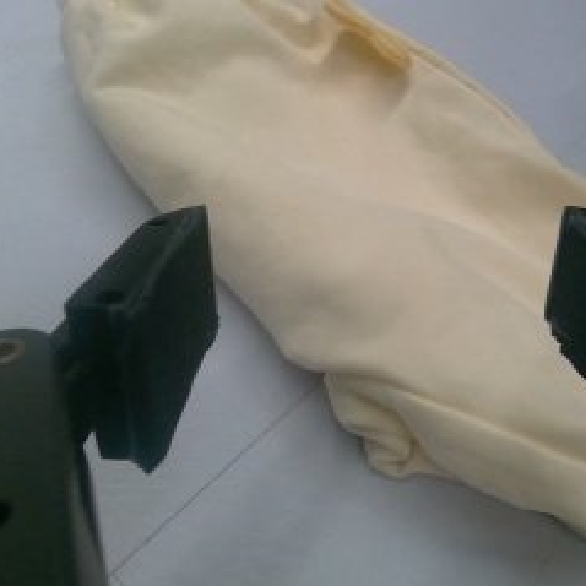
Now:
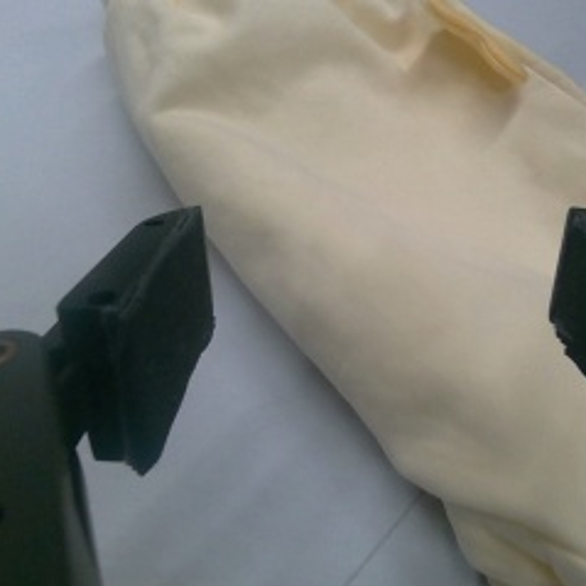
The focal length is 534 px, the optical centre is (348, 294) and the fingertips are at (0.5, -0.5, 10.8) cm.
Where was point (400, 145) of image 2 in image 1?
[308, 120]
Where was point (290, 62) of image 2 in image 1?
[210, 52]
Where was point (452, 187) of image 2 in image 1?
[351, 150]
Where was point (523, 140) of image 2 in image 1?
[412, 114]
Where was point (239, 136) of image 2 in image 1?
[166, 109]
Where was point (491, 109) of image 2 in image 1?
[386, 90]
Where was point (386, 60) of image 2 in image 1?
[297, 54]
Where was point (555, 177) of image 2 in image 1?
[438, 141]
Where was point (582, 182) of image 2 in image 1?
[459, 143]
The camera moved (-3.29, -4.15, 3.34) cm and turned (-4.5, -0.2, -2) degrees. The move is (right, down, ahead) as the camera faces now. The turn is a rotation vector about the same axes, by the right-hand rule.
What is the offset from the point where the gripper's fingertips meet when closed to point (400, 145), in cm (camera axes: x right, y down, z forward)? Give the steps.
Match in image 1: (308, 120)
Lens distortion: small
Without the rotation = (308, 120) rotated by (4.5, 0.2, 2) degrees = (316, 71)
Shift in x = 316 - 400 = -84 px
Pixels from centre = 316 - 348 = -32 px
Depth = (focal length * move right - pixels from centre * move ahead) / shift = (534 * (-3.29) - (-32) * 3.34) / (-84) = (-1756.86 - (-106.88)) / (-84) = -1649.98 / (-84) = 19.6 cm
Right of the camera = (x - centre x) * depth / focal length = (400 - 348) * 19.6 / 534 = 1.9 cm
Down from the camera = (y - centre y) * depth / focal length = (145 - 294) * 19.6 / 534 = -5.5 cm
From the fingertips = (right, down, depth) - fingertips = (1.9, -5.5, 19.6) - (0.5, -0.5, 10.8) = (1.4, -5.0, 8.8) cm
Between the fingers? no
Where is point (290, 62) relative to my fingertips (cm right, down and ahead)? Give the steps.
Match in image 1: (210, 52)
Lens distortion: small
Without the rotation = (210, 52) rotated by (4.5, 0.2, 2) degrees = (216, -5)
Shift in x = 216 - 290 = -74 px
Pixels from centre = 216 - 348 = -132 px
Depth = (focal length * move right - pixels from centre * move ahead) / shift = (534 * (-3.29) - (-132) * 3.34) / (-74) = (-1756.86 - (-440.88)) / (-74) = -1315.98 / (-74) = 17.8 cm
Right of the camera = (x - centre x) * depth / focal length = (290 - 348) * 17.8 / 534 = -1.9 cm
Down from the camera = (y - centre y) * depth / focal length = (62 - 294) * 17.8 / 534 = -7.7 cm
From the fingertips = (right, down, depth) - fingertips = (-1.9, -7.7, 17.8) - (0.5, -0.5, 10.8) = (-2.4, -7.2, 7.0) cm
Between the fingers? no
